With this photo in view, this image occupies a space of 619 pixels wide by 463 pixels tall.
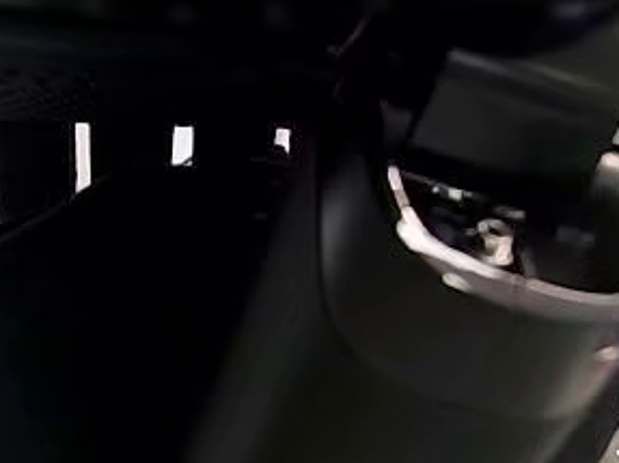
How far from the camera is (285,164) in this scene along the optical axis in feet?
0.284

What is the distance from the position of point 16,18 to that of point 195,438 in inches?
2.01

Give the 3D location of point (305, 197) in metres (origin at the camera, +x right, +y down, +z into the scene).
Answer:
(-0.001, -0.003, 0.063)

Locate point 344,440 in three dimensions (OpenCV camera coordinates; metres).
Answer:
(0.003, 0.020, 0.064)

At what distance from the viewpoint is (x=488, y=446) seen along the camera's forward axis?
6.4 cm

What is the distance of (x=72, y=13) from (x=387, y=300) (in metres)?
0.038

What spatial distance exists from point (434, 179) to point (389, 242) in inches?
0.41

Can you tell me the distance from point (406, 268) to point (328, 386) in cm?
1.4

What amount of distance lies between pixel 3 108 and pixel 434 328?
0.185 feet

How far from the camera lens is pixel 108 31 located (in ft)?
0.191

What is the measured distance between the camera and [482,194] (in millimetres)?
64

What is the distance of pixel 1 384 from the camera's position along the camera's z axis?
0.293 feet

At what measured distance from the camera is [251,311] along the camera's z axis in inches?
2.72

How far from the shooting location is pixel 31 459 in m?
0.094

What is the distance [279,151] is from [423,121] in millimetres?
30

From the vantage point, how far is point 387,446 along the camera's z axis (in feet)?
0.210

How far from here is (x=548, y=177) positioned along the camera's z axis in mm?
63

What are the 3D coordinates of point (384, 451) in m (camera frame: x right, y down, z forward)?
(0.007, 0.021, 0.064)
